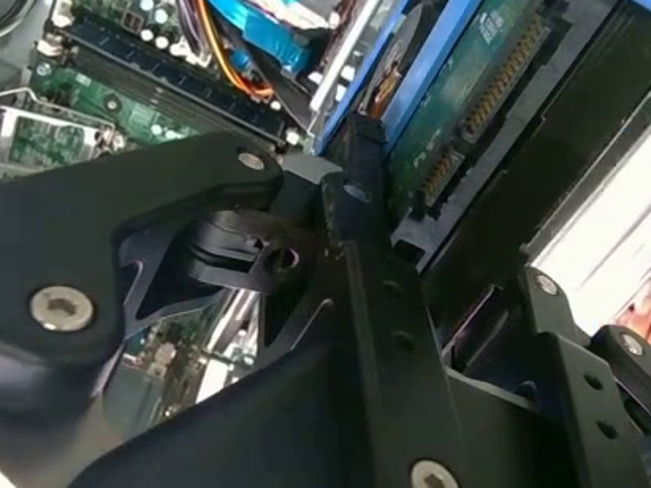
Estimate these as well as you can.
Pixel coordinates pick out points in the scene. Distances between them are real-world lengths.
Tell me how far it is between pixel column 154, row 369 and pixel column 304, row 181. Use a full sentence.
The actual distance between pixel column 154, row 369 and pixel column 304, row 181 is close to 15.3 in.
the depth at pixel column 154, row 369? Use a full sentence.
Pixel column 154, row 369 appears at a camera distance of 18.6 in.
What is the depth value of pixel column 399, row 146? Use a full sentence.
Pixel column 399, row 146 lies at roughly 5.5 in from the camera.
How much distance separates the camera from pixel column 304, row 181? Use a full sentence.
From the lens, pixel column 304, row 181 is about 4.6 in away.
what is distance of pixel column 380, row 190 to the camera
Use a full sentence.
The picture puts pixel column 380, row 190 at a depth of 4.9 in.
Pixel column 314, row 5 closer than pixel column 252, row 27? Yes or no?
no
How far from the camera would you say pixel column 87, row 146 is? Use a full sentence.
The scene depth at pixel column 87, row 146 is 15.8 in.
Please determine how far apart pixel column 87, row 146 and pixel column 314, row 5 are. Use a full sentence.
From pixel column 87, row 146 to pixel column 314, row 5 it is 6.6 in.
